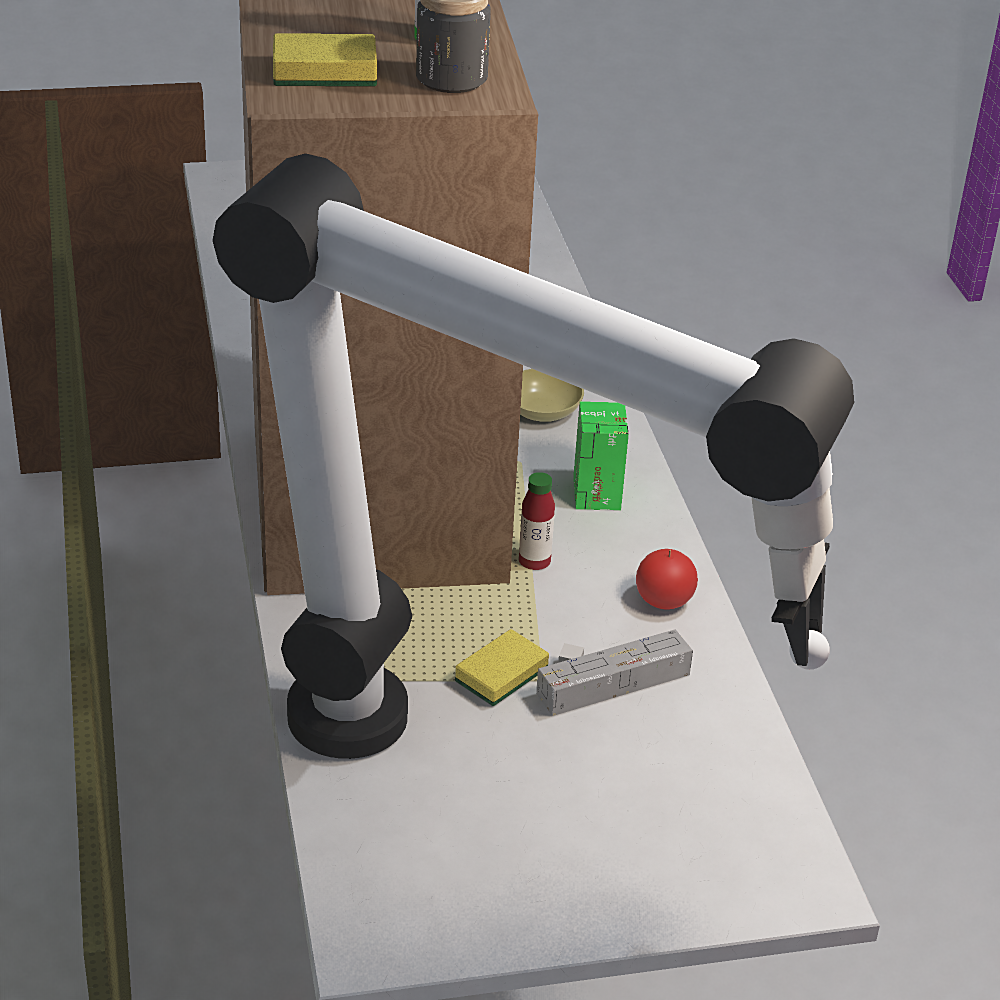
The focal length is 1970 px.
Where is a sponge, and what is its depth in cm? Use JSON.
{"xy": [324, 60], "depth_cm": 216.4}
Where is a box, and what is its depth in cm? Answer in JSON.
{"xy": [613, 672], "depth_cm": 234.9}
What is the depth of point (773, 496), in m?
1.81
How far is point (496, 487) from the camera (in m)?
2.44
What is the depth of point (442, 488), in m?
2.43
